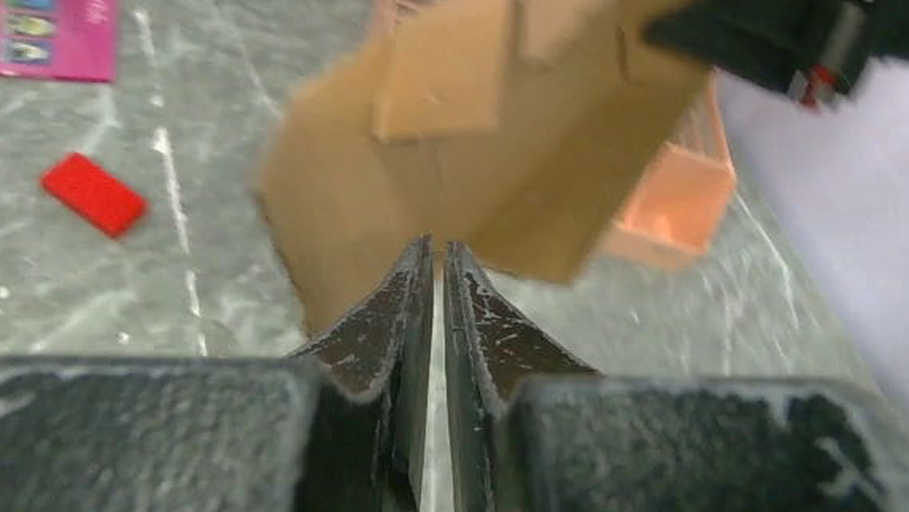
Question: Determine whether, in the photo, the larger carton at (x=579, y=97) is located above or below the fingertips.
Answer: Above.

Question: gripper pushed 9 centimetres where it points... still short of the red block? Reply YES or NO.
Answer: YES.

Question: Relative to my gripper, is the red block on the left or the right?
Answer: left

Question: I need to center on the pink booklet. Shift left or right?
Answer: left

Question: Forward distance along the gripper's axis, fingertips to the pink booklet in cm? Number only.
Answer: 30.1

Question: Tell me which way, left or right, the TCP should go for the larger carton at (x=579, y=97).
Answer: right

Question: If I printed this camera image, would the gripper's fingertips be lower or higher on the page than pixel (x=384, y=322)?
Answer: Higher.

